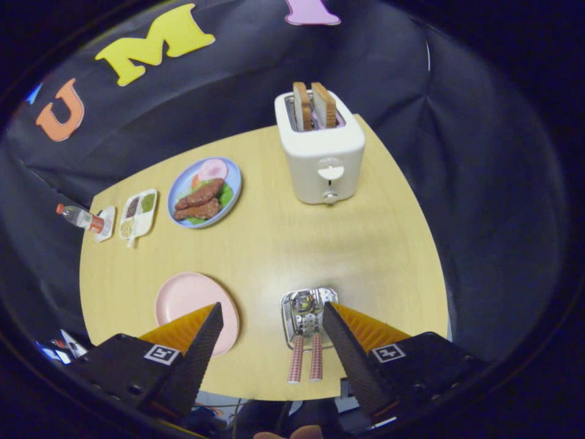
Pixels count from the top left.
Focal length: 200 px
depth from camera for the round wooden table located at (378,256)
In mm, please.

About 339 mm.

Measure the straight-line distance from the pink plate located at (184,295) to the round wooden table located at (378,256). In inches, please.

That's roughly 15.6 in.

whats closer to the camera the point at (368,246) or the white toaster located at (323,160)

The white toaster located at (323,160) is closest.

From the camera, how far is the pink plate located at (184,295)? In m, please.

Maybe 0.332 m.

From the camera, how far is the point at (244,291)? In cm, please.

About 34.2 cm from the camera.

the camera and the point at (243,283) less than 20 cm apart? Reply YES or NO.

NO

